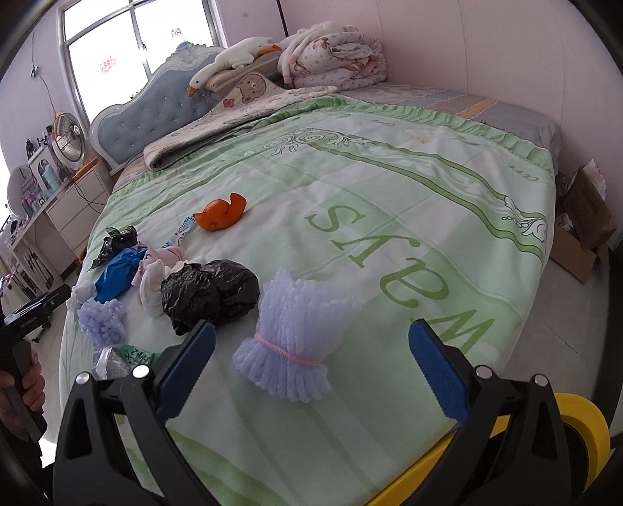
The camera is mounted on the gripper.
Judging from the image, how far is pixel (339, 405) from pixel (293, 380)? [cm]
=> Approximately 4.3 centimetres
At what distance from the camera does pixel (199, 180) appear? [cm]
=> Approximately 47.3 centimetres
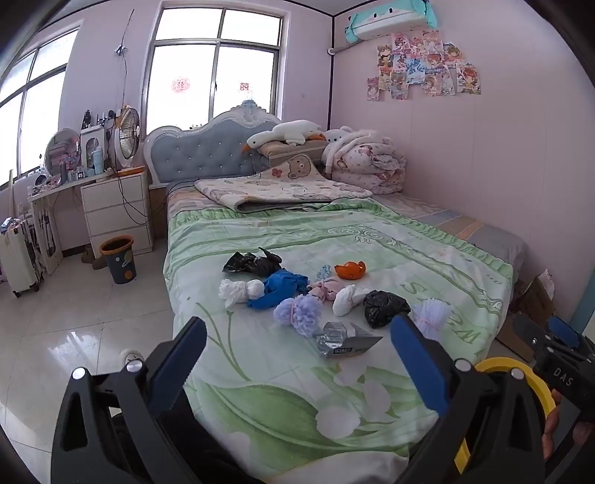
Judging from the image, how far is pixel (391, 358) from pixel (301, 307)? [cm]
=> Approximately 16.0 centimetres
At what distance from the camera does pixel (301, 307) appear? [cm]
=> Approximately 32.9 centimetres
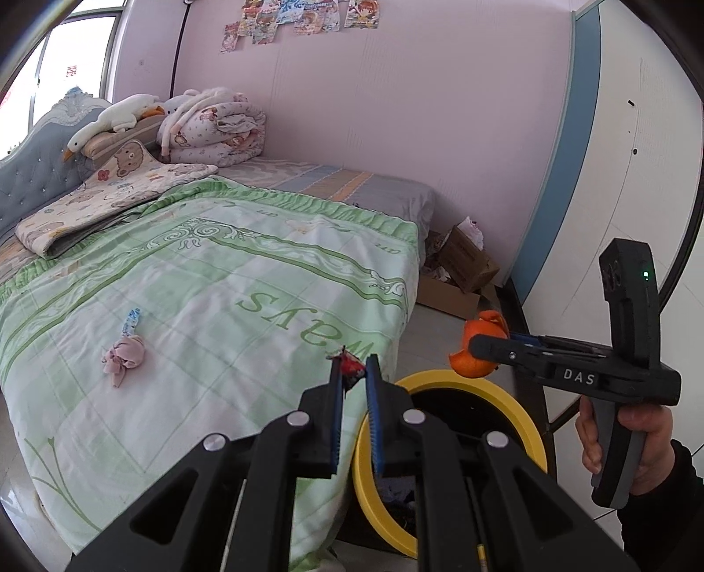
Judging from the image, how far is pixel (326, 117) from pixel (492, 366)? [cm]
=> Approximately 173.2 centimetres
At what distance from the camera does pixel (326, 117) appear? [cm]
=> Approximately 141.4 centimetres
